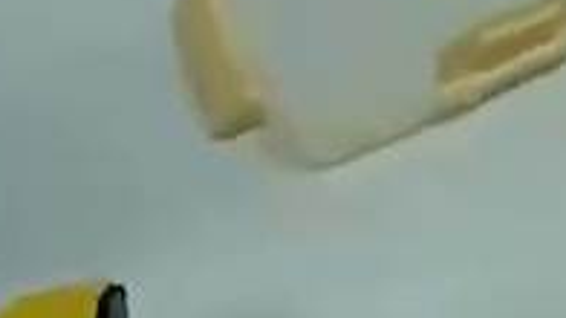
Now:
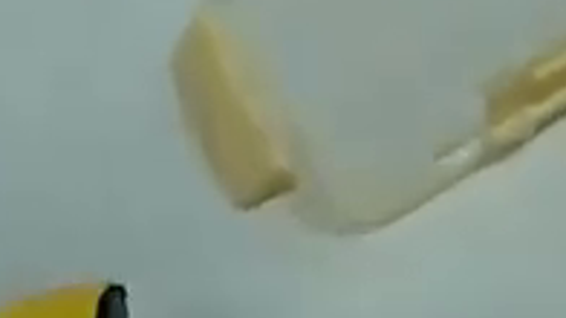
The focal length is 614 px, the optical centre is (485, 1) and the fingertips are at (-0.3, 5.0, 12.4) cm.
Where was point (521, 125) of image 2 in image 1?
[471, 89]
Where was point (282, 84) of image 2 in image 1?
[264, 35]
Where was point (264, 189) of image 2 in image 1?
[238, 122]
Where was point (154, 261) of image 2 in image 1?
[139, 197]
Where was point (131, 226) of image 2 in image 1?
[118, 161]
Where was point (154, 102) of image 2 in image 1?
[151, 47]
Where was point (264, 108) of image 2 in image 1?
[245, 54]
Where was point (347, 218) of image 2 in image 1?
[313, 157]
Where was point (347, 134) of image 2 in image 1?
[315, 84]
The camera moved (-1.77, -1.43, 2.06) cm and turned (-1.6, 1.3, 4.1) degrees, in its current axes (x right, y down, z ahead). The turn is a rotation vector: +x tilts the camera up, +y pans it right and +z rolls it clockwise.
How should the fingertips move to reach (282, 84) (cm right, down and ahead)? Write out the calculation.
Match in image 1: (264, 35)
Lens distortion: small
Without the rotation = (264, 35) rotated by (1.6, -1.3, -4.1) degrees = (251, 34)
Shift in y = 34 - 84 = -50 px
Pixels from centre = 34 - 1 = 33 px
Depth = (focal length * move down - pixels from centre * move ahead) / shift = (614 * (-1.43) - 33 * 2.06) / (-50) = (-878.02 - 67.98) / (-50) = -946 / (-50) = 18.9 cm
Right of the camera ~ -6.5 cm
Down from the camera ~ 2.7 cm
Offset = (right, down, depth) - fingertips = (-6.5, 2.7, 18.9) - (-0.3, 5.0, 12.4) = (-6.2, -2.3, 6.5) cm
If I closed now, would that point be between the fingertips? no
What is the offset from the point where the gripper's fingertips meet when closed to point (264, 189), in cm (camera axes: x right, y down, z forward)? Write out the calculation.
Match in image 1: (238, 122)
Lens distortion: large, but it mostly cancels out here
Without the rotation = (238, 122) rotated by (1.6, -1.3, -4.1) degrees = (232, 123)
Shift in y = 123 - 189 = -66 px
Pixels from centre = 123 - 1 = 122 px
Depth = (focal length * move down - pixels from centre * move ahead) / shift = (614 * (-1.43) - 122 * 2.06) / (-66) = (-878.02 - 251.32) / (-66) = -1129.34 / (-66) = 17.1 cm
Right of the camera ~ -6.7 cm
Down from the camera ~ 5.7 cm
Offset = (right, down, depth) - fingertips = (-6.7, 5.7, 17.1) - (-0.3, 5.0, 12.4) = (-6.4, 0.7, 4.7) cm
If I closed now, would that point be between the fingertips? no
